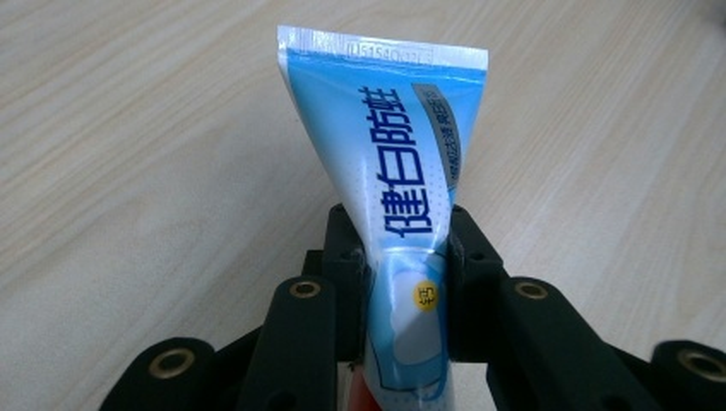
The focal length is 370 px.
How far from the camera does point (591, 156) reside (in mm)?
168

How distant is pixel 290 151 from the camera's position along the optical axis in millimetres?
146

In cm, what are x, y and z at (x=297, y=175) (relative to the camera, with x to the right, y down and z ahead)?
(-2.6, -1.2, 14.4)

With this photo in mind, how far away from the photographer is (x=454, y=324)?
81 mm

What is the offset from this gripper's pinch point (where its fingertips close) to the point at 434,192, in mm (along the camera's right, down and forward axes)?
(7, -10, -29)

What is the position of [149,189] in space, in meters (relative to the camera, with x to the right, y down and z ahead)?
(-0.077, -0.006, 0.134)

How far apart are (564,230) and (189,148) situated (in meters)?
0.154

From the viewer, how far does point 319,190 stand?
143 millimetres

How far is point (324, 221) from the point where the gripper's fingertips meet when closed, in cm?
3.6

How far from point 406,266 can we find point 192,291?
8.2 cm

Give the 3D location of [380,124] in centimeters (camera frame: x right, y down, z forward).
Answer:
(0.4, -1.9, 8.6)

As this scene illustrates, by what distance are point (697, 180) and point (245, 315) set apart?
209 mm

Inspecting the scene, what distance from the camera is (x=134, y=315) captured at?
0.397 feet

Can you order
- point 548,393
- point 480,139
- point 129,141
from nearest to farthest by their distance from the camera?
point 548,393 → point 129,141 → point 480,139

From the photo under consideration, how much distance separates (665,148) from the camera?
6.94 inches

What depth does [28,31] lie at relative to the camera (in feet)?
0.471

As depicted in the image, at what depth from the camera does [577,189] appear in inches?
6.37

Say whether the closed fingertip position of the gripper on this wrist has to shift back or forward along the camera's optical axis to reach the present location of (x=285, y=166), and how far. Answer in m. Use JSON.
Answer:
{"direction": "forward", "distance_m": 0.030}

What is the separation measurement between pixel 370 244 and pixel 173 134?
0.101 meters

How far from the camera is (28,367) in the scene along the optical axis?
113 mm

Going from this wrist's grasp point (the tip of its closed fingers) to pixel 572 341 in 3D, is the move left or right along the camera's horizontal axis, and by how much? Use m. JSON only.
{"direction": "right", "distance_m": 0.023}

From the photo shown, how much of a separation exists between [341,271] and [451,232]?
0.028m

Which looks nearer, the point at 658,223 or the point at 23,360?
the point at 23,360

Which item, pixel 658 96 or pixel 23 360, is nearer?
pixel 23 360

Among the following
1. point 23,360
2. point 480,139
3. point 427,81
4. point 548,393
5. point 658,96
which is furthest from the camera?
point 658,96

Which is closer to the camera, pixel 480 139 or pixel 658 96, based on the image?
pixel 480 139
